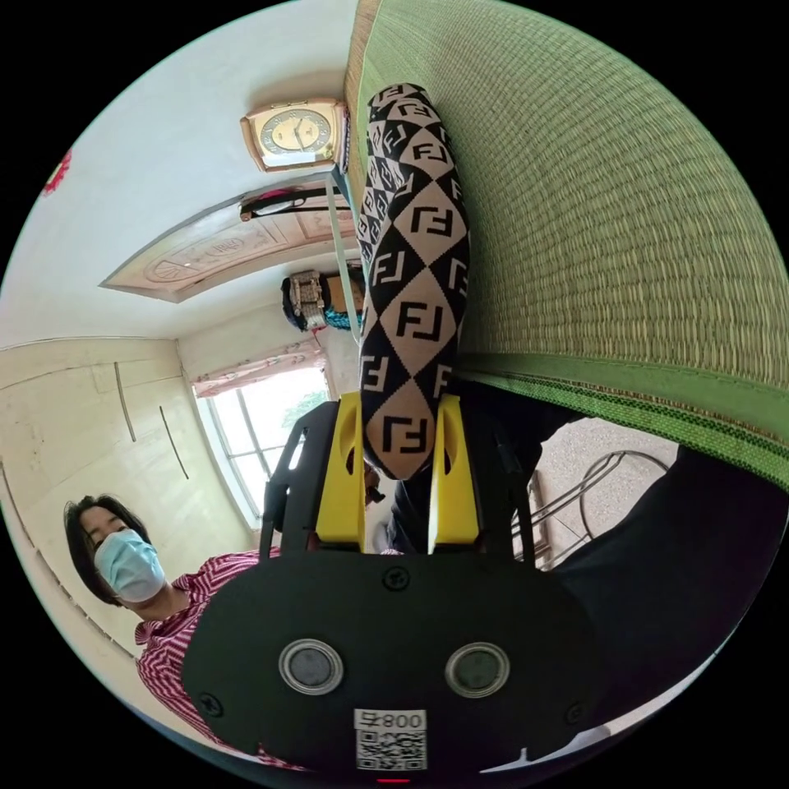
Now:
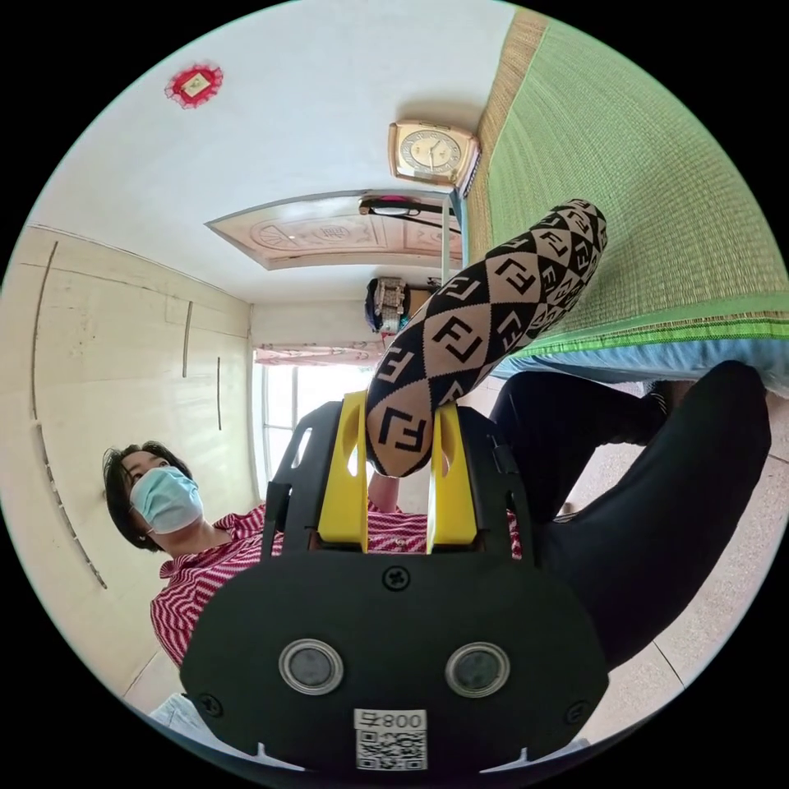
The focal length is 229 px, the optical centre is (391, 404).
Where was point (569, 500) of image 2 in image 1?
[538, 472]
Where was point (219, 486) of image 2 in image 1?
[209, 532]
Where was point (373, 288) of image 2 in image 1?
[287, 288]
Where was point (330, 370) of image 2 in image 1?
[273, 381]
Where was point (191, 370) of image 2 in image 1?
[138, 431]
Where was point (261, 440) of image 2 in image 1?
[231, 473]
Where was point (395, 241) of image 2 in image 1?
[294, 234]
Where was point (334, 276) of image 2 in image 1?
[245, 287]
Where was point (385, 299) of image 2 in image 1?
[303, 296]
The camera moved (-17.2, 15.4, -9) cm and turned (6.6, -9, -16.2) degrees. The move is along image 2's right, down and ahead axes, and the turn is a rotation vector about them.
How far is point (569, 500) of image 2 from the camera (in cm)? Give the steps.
In image 1: (538, 472)
Lens distortion: too large to triangulate
Depth by eye ~ 87.3 cm
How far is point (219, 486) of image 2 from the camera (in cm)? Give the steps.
In image 1: (209, 532)
Lens distortion: too large to triangulate
Depth by eye ~ 263.9 cm
